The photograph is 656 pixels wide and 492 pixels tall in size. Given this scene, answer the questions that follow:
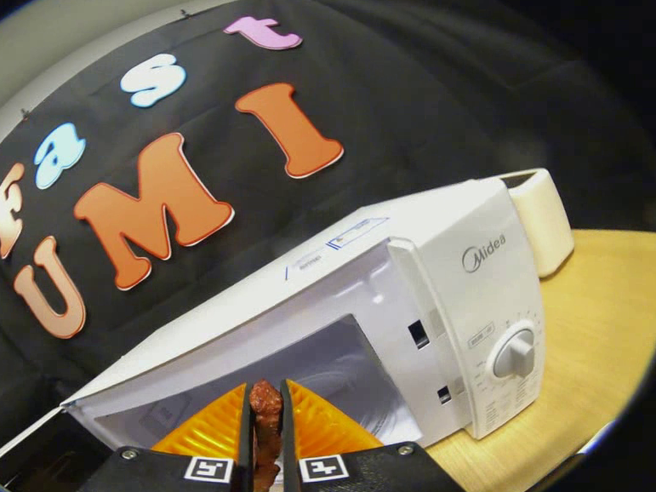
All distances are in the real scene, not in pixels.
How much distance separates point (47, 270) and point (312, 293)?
2.614ft

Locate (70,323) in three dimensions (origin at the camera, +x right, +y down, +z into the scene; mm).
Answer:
(-695, 238, 449)

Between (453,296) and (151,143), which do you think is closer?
(453,296)

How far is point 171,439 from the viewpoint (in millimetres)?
62

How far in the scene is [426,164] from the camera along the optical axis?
0.637 m

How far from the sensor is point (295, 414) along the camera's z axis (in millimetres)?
97

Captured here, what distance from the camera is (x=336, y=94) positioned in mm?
584

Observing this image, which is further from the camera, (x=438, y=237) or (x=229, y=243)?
(x=229, y=243)

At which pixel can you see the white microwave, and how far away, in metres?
(465,241), 0.129 metres

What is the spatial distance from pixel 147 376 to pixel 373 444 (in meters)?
0.161

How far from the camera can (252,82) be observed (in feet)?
1.771

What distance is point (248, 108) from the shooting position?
0.543 m

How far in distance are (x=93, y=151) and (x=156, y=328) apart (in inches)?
22.31

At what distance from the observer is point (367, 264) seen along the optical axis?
15.0 centimetres

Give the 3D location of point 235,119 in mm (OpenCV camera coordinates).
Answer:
(-195, -342, 537)

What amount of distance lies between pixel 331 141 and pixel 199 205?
13.55 inches

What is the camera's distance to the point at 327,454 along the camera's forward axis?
0.069m

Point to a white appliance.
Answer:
(542, 215)

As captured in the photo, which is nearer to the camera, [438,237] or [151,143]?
[438,237]
